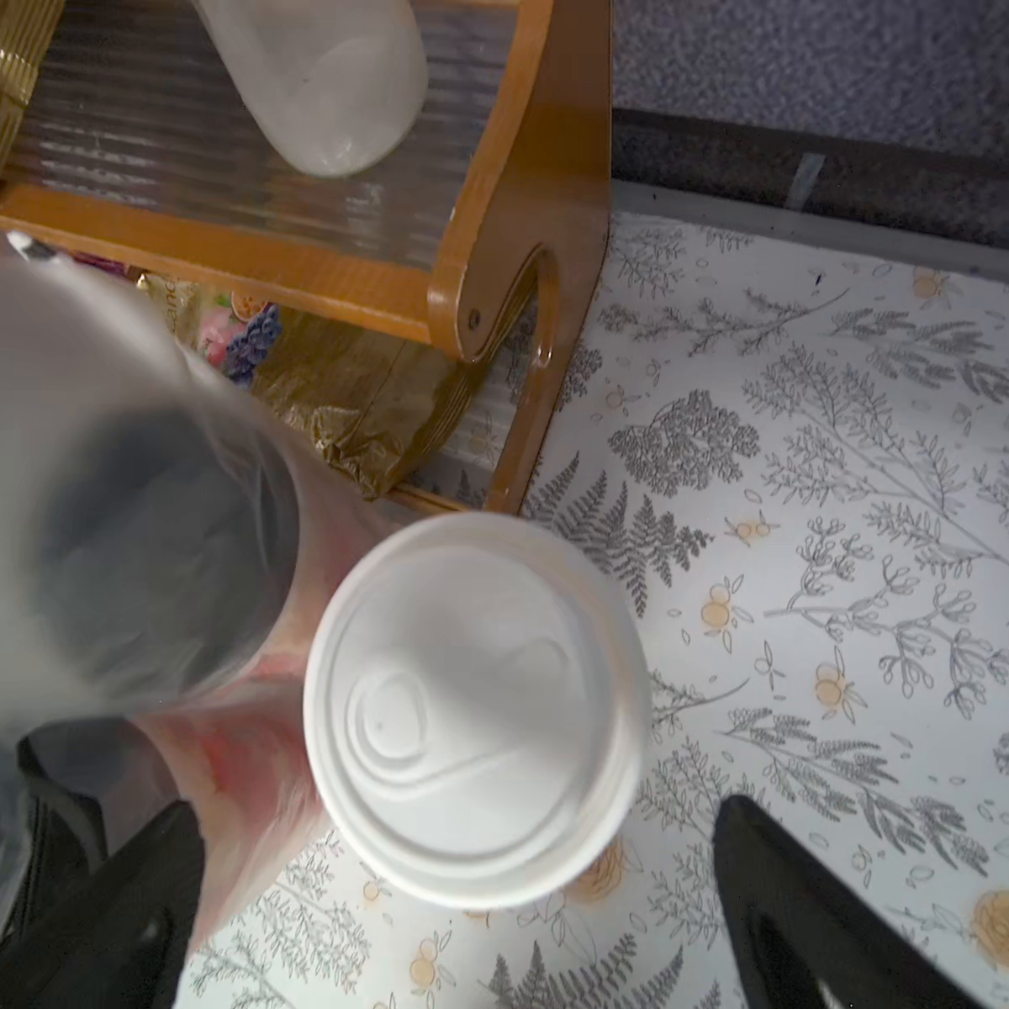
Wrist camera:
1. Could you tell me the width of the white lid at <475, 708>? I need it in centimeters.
roughly 8.6 cm
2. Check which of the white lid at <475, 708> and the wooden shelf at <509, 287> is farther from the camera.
the wooden shelf
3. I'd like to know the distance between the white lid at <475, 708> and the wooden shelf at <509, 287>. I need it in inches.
roughly 5.6 in
